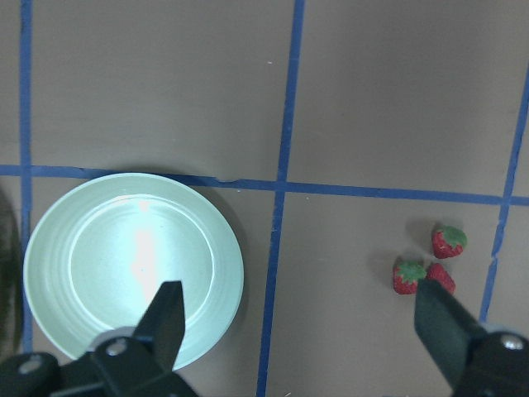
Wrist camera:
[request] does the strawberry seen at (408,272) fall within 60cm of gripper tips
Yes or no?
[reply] Yes
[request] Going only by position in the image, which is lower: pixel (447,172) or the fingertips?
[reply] The fingertips
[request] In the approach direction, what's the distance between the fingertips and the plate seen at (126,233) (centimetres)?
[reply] 20.1cm
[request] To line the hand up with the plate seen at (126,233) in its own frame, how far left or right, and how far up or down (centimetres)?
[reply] Left 15.4cm; down 3.9cm
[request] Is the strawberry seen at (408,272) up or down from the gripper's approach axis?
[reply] Down
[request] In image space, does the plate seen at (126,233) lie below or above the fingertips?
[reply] Above
